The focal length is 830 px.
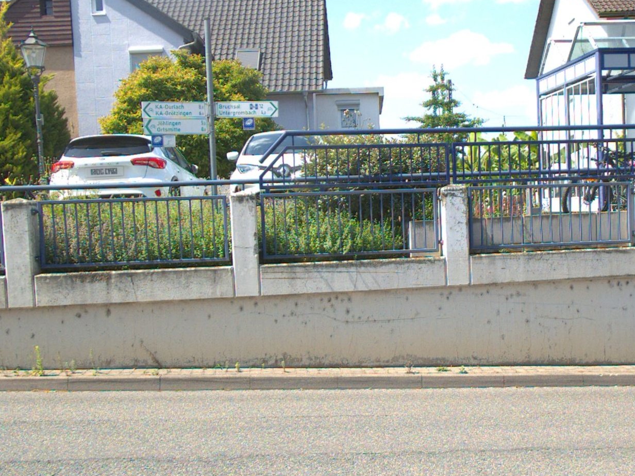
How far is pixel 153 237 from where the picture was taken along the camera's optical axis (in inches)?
404

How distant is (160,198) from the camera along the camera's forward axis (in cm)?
1222

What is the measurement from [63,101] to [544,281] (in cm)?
2384

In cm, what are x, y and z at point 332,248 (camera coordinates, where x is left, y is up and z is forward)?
(-19, -12, 1011)

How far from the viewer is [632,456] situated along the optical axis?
636 centimetres

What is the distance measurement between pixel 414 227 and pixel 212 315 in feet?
8.80

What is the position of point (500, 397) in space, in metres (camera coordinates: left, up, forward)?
(-2.00, -1.67, 8.98)

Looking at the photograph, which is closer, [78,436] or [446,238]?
[78,436]

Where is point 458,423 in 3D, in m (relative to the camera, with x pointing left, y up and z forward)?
(-1.32, -1.66, 7.69)

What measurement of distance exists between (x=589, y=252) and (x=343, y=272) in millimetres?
3109

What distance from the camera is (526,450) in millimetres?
6560

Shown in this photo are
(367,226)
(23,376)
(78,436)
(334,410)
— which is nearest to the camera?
(78,436)

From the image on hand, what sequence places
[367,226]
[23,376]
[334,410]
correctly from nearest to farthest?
[334,410] → [23,376] → [367,226]

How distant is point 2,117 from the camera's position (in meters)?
25.0

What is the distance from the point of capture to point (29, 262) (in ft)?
32.4

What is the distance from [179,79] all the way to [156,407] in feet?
55.1

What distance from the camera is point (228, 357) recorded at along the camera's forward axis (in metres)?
10.1

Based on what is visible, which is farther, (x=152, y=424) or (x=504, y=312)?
(x=504, y=312)

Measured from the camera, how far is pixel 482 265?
10109 millimetres

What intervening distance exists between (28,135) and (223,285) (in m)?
18.0

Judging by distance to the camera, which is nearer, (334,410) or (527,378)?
(334,410)

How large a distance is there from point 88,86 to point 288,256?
72.4 ft

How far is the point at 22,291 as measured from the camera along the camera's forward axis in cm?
986
